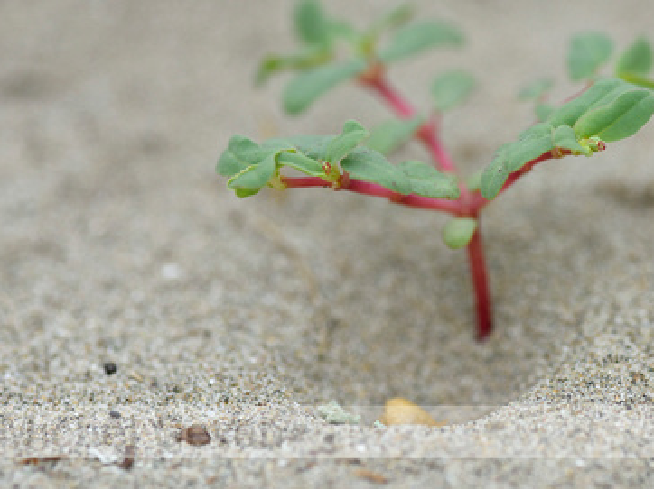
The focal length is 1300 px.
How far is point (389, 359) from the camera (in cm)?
14.7
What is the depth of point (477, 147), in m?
0.179
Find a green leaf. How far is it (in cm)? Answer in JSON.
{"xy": [618, 116], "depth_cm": 12.9}
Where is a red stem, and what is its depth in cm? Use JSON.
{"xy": [380, 193], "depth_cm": 13.5}
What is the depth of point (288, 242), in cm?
16.2
